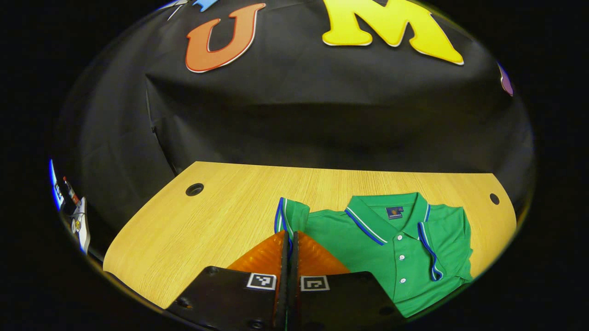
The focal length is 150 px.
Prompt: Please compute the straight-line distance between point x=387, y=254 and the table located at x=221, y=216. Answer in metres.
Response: 0.339 m

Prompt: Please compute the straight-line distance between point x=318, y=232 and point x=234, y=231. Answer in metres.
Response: 0.160 m

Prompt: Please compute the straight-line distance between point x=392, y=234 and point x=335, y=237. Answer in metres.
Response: 0.109 m

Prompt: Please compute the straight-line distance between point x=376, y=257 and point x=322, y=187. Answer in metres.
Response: 0.222 m

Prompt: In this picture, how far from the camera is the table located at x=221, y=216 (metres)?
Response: 0.283 m

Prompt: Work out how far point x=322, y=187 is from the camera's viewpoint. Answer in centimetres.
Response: 35.0 cm

